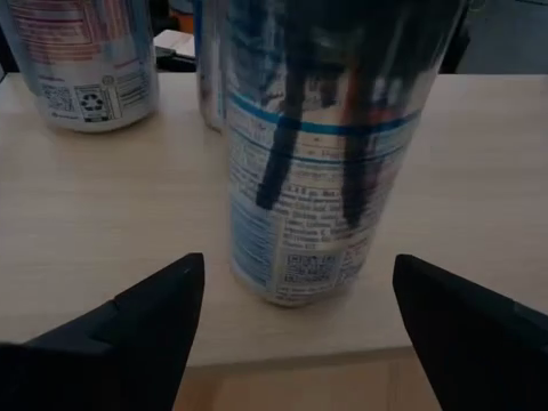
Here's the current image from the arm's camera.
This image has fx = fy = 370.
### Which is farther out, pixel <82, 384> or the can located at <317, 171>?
the can located at <317, 171>

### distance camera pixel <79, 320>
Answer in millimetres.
65 millimetres

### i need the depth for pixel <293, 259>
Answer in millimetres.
108 millimetres

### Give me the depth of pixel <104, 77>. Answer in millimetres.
160 millimetres

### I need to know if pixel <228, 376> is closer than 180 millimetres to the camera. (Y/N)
Y

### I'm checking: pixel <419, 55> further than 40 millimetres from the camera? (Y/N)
Y

